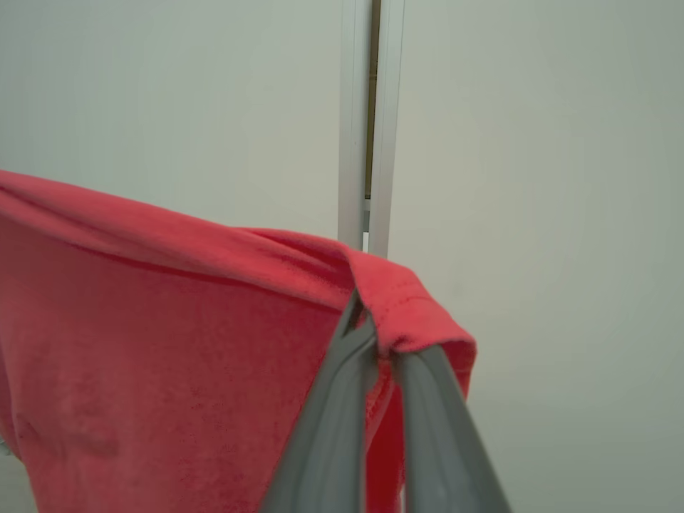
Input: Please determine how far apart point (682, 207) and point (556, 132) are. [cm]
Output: 17.9 cm
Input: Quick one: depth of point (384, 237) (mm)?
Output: 535 mm
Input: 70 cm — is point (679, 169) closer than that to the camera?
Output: yes
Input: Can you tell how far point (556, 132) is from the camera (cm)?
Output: 42.7 cm
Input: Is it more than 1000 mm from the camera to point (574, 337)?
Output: no
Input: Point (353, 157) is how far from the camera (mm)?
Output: 550 mm
